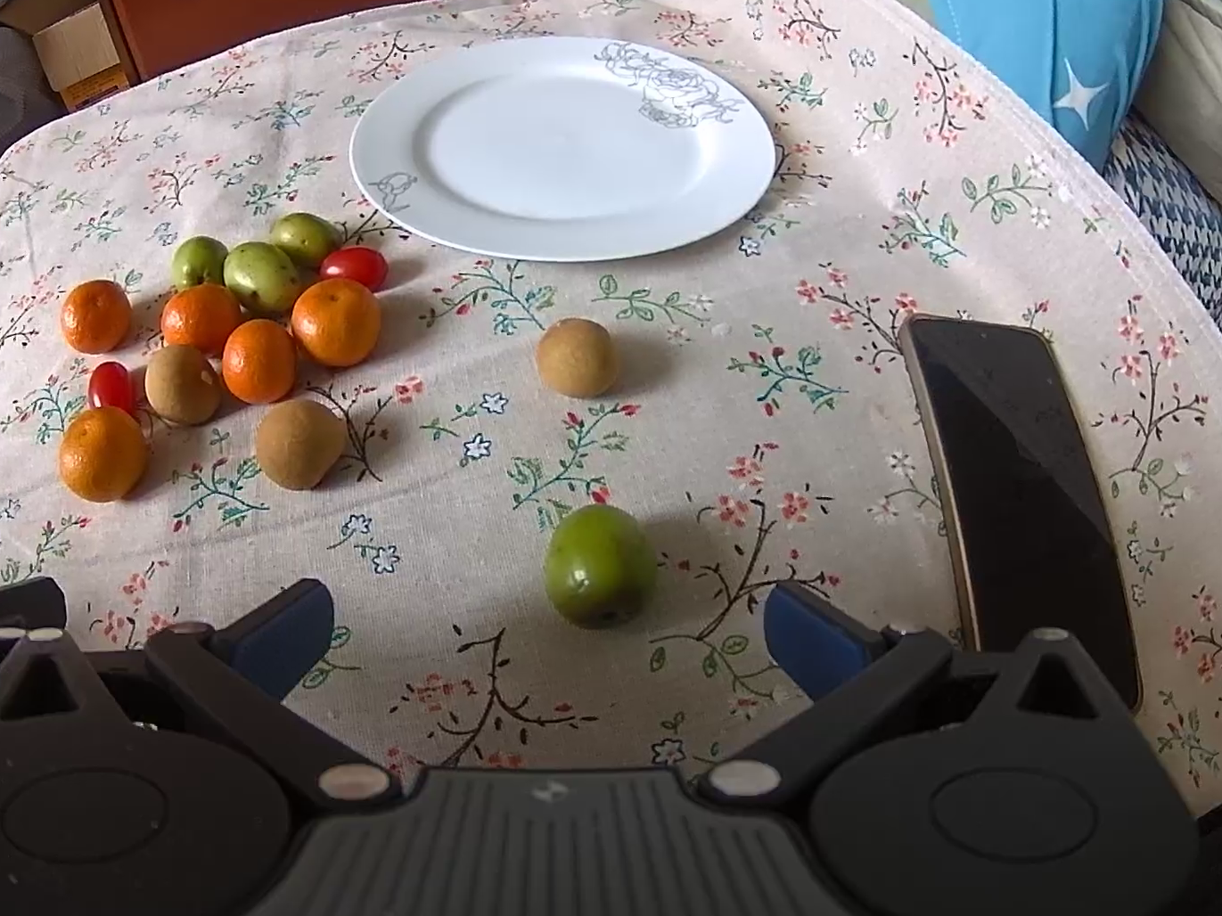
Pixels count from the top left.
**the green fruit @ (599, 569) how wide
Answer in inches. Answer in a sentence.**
I'd estimate 1.2in.

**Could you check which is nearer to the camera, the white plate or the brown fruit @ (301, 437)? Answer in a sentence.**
The brown fruit sits closer.

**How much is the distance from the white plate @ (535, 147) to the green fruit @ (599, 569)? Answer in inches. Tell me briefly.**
~8.8in

